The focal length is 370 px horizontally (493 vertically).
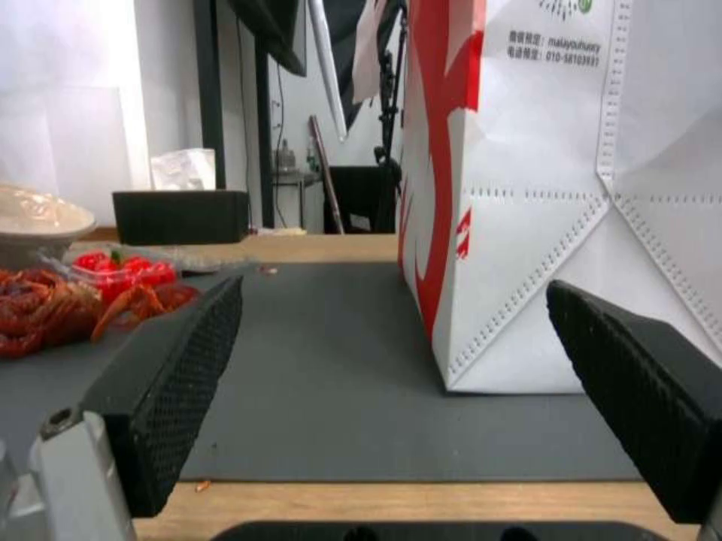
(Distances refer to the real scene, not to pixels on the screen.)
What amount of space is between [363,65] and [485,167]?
142 mm

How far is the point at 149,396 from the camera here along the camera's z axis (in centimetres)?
7.3

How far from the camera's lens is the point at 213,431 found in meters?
0.201

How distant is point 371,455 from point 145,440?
13.1cm

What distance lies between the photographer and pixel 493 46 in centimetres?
19.1

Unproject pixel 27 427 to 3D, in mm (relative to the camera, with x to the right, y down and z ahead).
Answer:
(-204, 72, 218)

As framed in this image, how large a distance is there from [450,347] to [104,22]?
2.879 feet

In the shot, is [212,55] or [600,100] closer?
[600,100]

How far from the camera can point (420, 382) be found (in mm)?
243

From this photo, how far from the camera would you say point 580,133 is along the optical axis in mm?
199

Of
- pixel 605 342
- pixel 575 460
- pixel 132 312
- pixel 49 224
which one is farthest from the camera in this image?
pixel 49 224

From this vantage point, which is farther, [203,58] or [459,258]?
[203,58]

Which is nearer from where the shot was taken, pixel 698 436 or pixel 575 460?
pixel 698 436

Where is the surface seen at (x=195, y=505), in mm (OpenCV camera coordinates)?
(-73, 78, 156)

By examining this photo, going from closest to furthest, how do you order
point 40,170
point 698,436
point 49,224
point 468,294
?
point 698,436 < point 468,294 < point 49,224 < point 40,170

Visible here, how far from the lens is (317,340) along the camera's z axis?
310 millimetres

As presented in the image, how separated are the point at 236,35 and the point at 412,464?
1.172 meters

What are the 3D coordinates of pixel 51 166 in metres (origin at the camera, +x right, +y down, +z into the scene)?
(-0.679, -0.167, 0.779)

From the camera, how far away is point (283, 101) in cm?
257.3

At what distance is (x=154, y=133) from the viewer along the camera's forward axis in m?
0.801

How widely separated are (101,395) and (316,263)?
49.3 cm

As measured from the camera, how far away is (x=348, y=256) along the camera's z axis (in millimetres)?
627

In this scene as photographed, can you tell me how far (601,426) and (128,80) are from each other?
2.977 feet
